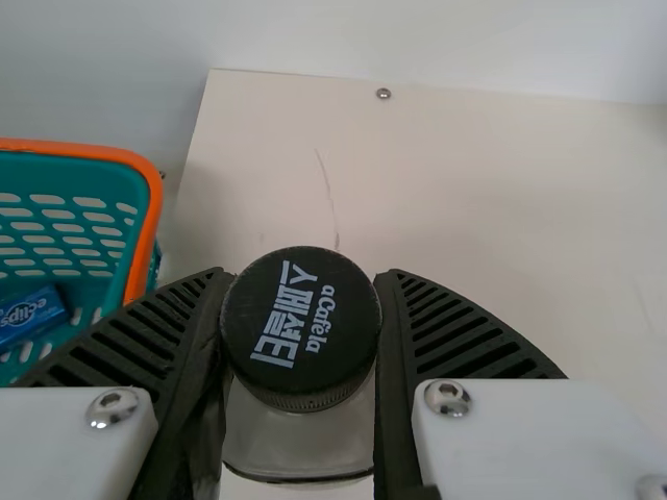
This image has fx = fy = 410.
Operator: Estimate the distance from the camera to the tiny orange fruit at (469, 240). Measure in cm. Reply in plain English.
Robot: I don't see a tiny orange fruit.
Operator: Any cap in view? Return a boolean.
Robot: True
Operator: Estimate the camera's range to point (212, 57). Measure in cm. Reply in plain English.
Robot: From the lens, point (212, 57) is about 38 cm away.
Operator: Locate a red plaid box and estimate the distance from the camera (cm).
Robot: This photo doesn't show any red plaid box.
